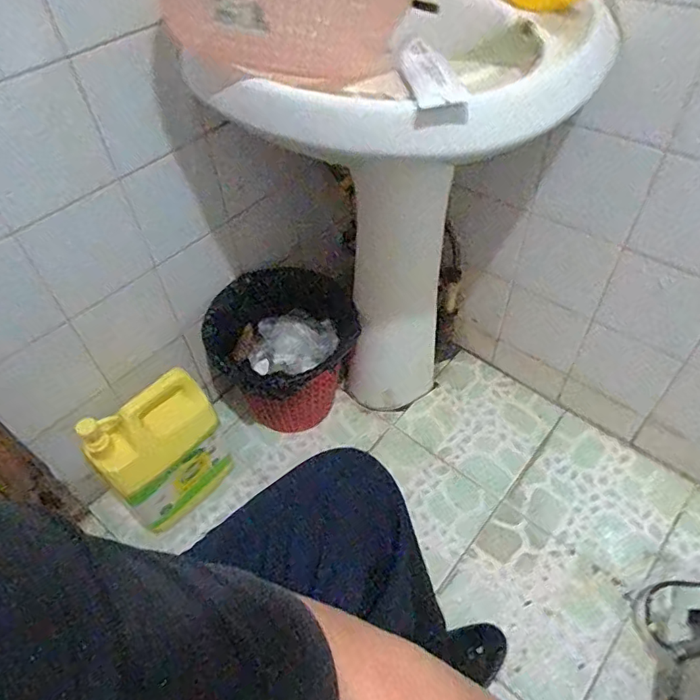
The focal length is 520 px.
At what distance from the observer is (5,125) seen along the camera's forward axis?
610 millimetres

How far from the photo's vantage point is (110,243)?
0.772m

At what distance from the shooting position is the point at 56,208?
68.3 cm

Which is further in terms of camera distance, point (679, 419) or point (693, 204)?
point (679, 419)

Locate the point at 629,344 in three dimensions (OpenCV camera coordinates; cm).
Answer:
(46.6, -0.9, 87.6)

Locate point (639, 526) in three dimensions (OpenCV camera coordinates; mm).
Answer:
(491, 300, 886)

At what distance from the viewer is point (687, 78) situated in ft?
1.989

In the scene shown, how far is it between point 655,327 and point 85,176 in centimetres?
86.2

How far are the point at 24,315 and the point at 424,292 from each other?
2.059ft

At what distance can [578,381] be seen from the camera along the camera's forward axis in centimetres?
99.2

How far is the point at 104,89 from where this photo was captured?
0.690 metres

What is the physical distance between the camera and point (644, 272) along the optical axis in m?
0.792

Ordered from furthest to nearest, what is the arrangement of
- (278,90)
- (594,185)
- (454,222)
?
(454,222) → (594,185) → (278,90)

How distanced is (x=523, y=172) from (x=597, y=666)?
29.66 inches

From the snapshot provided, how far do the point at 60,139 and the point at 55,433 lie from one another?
0.447 m

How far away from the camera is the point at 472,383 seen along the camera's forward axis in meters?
1.107

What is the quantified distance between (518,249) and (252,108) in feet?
1.831

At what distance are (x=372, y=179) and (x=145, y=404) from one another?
0.497 metres

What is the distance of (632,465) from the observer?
0.958 metres

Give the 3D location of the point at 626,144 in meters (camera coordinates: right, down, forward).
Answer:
(0.359, -0.266, 0.692)

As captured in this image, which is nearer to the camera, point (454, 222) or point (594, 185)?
point (594, 185)

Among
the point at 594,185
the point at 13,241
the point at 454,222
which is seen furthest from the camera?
the point at 454,222

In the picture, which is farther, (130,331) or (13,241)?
(130,331)
